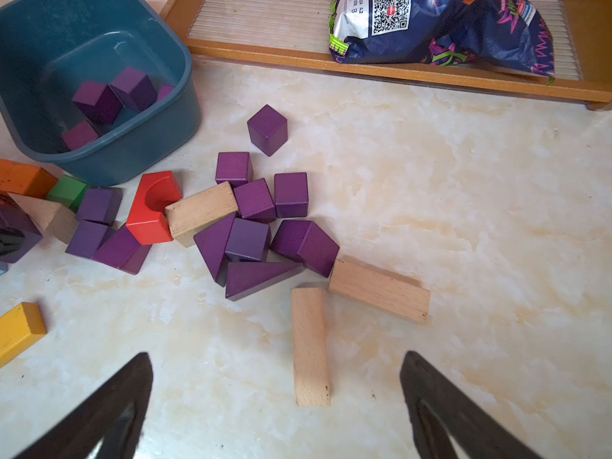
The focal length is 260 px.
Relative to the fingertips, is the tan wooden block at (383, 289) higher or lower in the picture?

higher

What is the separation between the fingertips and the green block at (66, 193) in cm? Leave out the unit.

26.9

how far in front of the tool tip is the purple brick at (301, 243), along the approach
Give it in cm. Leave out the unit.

11.5

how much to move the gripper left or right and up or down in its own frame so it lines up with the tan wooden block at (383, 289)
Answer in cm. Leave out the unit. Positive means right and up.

[+8.5, -4.6]

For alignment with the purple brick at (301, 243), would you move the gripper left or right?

right

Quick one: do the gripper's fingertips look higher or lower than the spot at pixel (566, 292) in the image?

lower

